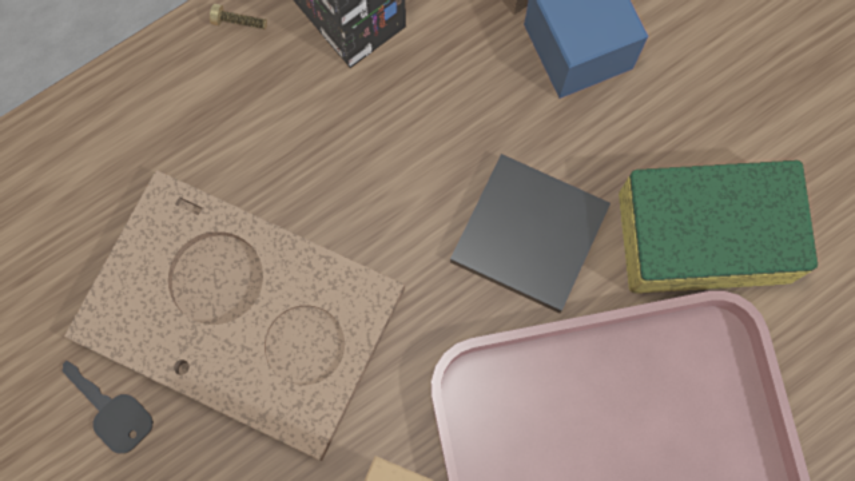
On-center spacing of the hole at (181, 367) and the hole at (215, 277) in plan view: 48 millimeters
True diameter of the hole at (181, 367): 8 millimeters
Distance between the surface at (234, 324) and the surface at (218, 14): 170 millimeters
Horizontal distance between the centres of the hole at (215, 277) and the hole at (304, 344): 57 millimeters
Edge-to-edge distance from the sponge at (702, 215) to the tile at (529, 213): 6 millimeters
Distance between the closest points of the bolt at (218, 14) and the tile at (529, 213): 146 millimeters
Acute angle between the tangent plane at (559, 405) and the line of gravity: 90°
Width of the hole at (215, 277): 48 millimeters
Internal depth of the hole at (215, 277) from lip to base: 9 millimeters
